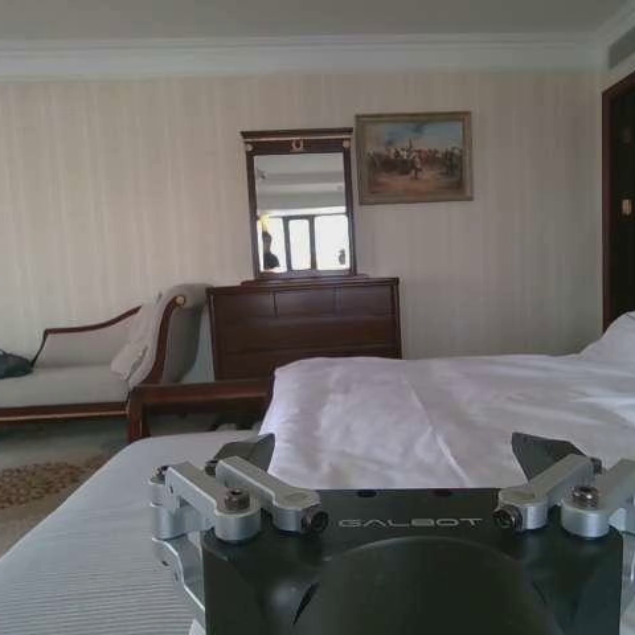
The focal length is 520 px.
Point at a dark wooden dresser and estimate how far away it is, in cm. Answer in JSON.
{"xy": [267, 324], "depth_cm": 317.4}
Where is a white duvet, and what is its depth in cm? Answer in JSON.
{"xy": [361, 422], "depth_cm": 104.0}
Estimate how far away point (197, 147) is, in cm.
348.4
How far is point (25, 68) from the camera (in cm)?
331.9
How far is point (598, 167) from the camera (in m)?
3.724
